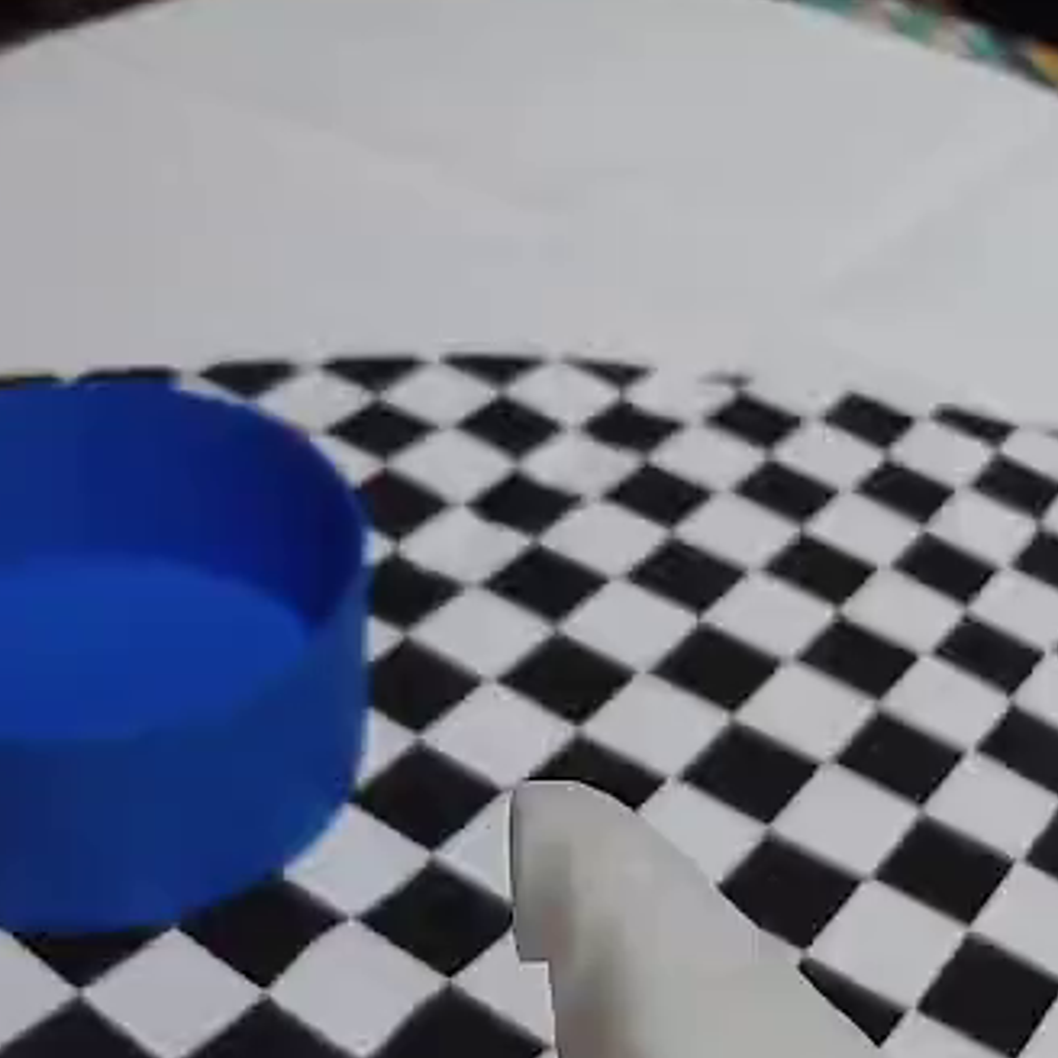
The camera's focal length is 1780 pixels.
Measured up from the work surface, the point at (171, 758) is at 3.4 cm.
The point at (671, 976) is 13.5 cm above the work surface.
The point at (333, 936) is 0.0 cm above the work surface.
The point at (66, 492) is 1.7 cm above the work surface.
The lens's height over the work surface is 20.9 cm.
